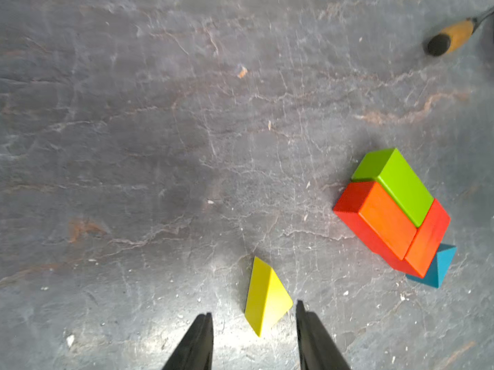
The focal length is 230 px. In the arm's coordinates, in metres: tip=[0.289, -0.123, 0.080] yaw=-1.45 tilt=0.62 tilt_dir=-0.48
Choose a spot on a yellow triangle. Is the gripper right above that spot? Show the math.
Yellow triangle: pixel (267, 298)
Spot straight below the gripper: (215, 281)
Offset right in the picture ~ 0.028 m
Offset up in the picture ~ -0.007 m
Picture right, in the arm's axes = (cos(yaw), sin(yaw)) = (cos(-1.45), sin(-1.45)) = (0.121, -0.993)
Picture up, in the arm's axes = (-sin(yaw), cos(yaw)) = (0.993, 0.121)
Move = offset right * picture right + offset up * picture up = 0.028 * (0.121, -0.993) + (-0.007) * (0.993, 0.121) = (-0.004, -0.029) m
Target = tip + move = (0.289, -0.123) + (-0.004, -0.029) = (0.285, -0.152) m
Length of the move = sqrt((-0.004)**2 + (-0.029)**2) = 0.029 m
Lined up (within 0.02 m)? 0.029 >= 0.02, so no
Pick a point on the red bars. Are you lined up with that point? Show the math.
Red bars: pixel (383, 228)
Spot straight below the gripper: (215, 281)
Offset right in the picture ~ 0.123 m
Offset up in the picture ~ 0.031 m
Picture right, in the arm's axes = (cos(yaw), sin(yaw)) = (cos(-1.45), sin(-1.45)) = (0.121, -0.993)
Picture up, in the arm's axes = (-sin(yaw), cos(yaw)) = (0.993, 0.121)
Move = offset right * picture right + offset up * picture up = 0.123 * (0.121, -0.993) + 0.031 * (0.993, 0.121) = (0.046, -0.118) m
Target = tip + move = (0.289, -0.123) + (0.046, -0.118) = (0.335, -0.241) m
Length of the move = sqrt(0.046**2 + (-0.118)**2) = 0.127 m
Lined up (within 0.02 m)? 0.127 >= 0.02, so no
